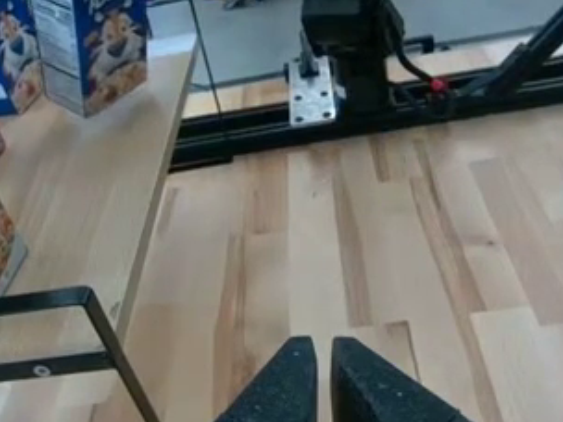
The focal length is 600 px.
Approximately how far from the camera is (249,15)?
3607 millimetres

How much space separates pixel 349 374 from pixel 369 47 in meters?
0.572

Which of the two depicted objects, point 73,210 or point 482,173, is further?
point 482,173

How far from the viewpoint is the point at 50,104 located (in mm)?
504

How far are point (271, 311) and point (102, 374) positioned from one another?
137 millimetres

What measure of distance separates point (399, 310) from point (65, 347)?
0.260 meters

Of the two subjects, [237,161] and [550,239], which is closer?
[550,239]

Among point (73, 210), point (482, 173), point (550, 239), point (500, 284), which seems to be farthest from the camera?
point (482, 173)

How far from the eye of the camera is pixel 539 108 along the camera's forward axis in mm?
643

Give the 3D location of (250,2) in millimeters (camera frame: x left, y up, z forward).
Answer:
(191, 1271, 3782)

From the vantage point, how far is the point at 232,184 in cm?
62.8

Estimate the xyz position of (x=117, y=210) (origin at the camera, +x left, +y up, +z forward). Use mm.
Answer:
(96, 0, 351)

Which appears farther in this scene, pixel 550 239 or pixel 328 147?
pixel 328 147

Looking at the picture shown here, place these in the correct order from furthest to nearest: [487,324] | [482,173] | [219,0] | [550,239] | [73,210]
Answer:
[219,0] > [482,173] > [550,239] > [487,324] > [73,210]

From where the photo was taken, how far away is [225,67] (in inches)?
121.02

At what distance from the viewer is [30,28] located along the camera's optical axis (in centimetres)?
52.0

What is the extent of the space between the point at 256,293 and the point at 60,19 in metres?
0.248

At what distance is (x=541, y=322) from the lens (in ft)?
1.360

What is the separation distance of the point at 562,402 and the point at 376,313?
0.452ft

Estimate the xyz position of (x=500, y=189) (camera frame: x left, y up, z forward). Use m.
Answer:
(-0.196, 0.018, 0.543)

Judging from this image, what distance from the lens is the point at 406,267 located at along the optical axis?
48.3cm

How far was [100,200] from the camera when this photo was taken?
364 millimetres

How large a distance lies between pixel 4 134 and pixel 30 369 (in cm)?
26.7
